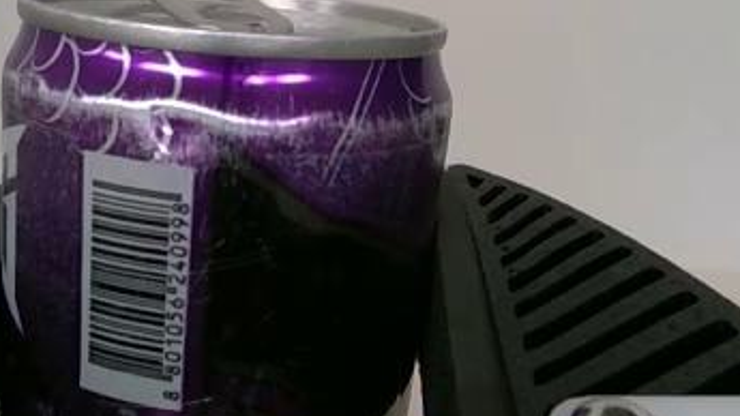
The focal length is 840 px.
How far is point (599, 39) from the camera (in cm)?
31.1
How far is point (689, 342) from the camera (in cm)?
8.3
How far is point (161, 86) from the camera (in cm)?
8.5
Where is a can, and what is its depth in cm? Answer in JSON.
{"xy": [234, 329], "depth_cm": 9.0}
